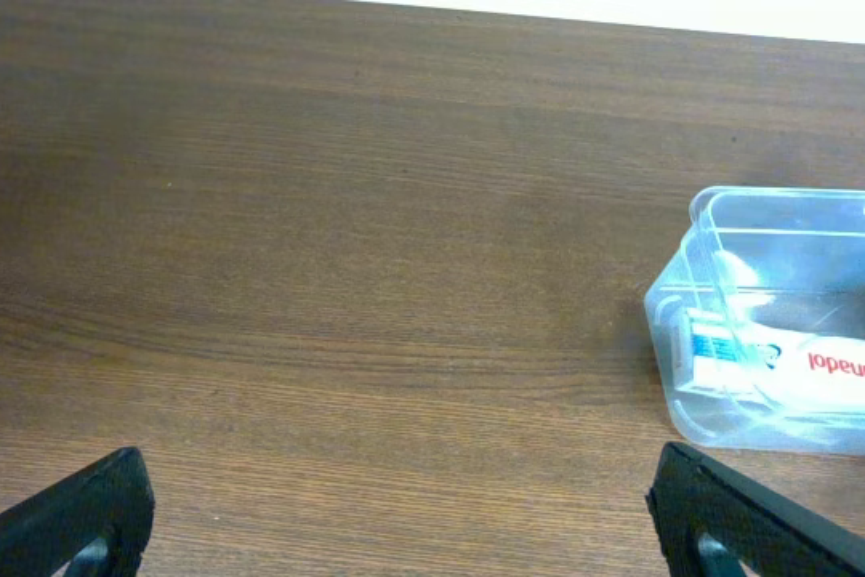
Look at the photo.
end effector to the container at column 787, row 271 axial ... 10.2 inches
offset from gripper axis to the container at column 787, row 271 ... right by 10.5 inches, down by 3.0 inches
